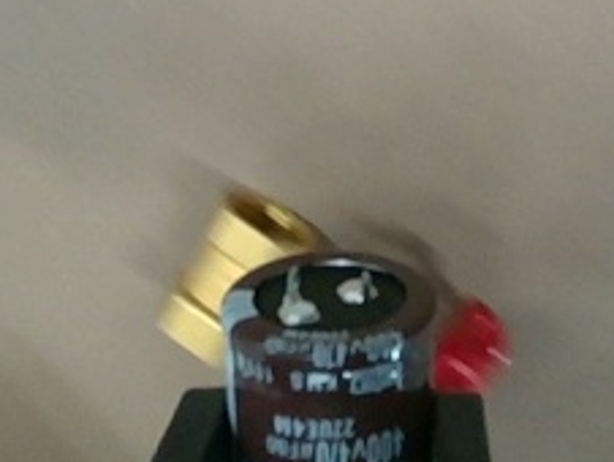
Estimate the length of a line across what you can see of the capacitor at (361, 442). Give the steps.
Real size ≈ 2.7 cm
Edges: (237, 442), (430, 442)
Apparent size = 430 - 237 = 193 px
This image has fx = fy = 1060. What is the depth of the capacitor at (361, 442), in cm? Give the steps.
Depth = focal length × real size / apparent size = 1060 × 2.7 / 193 = 14.8 cm
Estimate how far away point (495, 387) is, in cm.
26.6
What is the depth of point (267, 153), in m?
0.256
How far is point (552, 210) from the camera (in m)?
0.257
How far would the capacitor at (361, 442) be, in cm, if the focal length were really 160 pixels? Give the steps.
Depth = focal length × real size / apparent size = 160 × 2.7 / 193 = 2.2 cm
